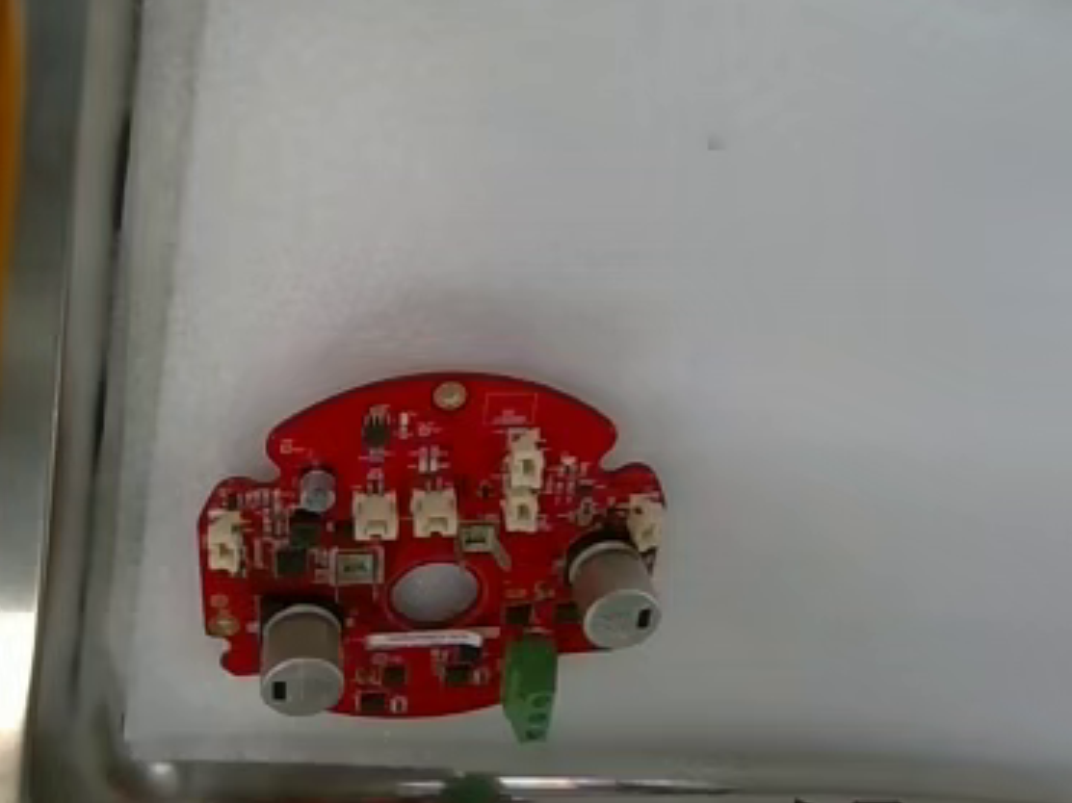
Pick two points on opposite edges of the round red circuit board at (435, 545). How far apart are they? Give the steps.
True size ≈ 8.8 cm
Edges: (200, 545), (657, 545)
Apparent size = 657 - 200 = 457 px
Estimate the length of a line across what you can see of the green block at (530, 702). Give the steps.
True size ≈ 2.2 cm
Edges: (530, 634), (530, 740)
Apparent size = 740 - 634 = 106 px
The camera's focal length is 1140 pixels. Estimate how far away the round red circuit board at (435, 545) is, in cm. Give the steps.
Depth = focal length * true size / apparent size = 1140 * 8.8 / 457 = 22.0 cm
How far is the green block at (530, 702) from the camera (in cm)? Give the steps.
Depth = focal length * true size / apparent size = 1140 * 2.2 / 106 = 23.7 cm
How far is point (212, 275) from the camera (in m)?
0.207
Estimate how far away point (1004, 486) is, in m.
0.263
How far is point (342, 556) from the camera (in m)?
0.222
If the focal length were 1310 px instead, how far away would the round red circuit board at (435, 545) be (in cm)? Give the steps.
Depth = focal length * true size / apparent size = 1310 * 8.8 / 457 = 25.2 cm
